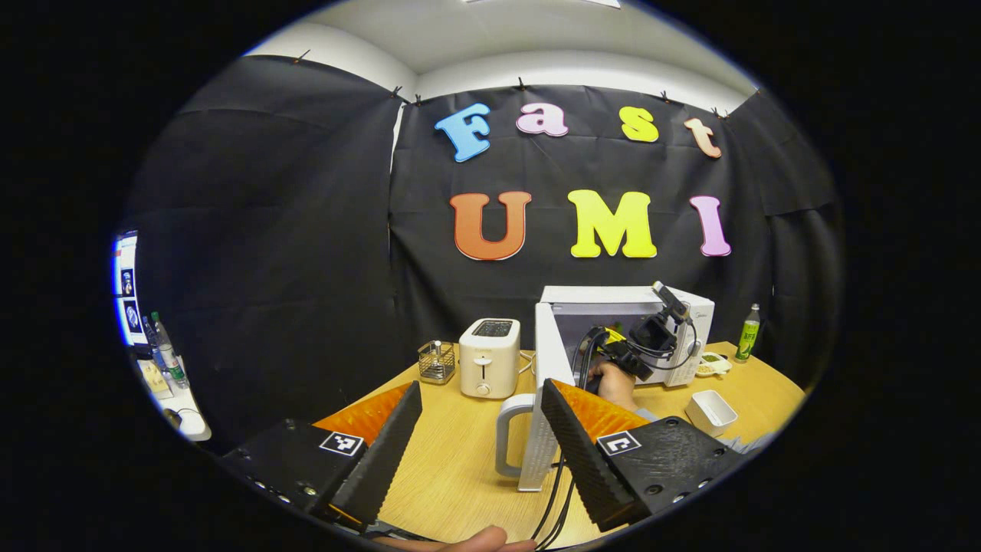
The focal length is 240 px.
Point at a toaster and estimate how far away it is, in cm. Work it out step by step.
Pixel: (490, 368)
Edges: (459, 359), (519, 359)
Span in the image = 519 - 459 = 60 px
Actual span ≈ 12.5 cm
Distance from the camera = focal length × actual span / span in the image = 240 × 12.5 / 60 = 50.0 cm
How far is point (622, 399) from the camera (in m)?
0.309
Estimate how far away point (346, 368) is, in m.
0.718
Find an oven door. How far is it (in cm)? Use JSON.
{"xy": [541, 429], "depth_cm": 15.9}
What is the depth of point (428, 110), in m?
0.890
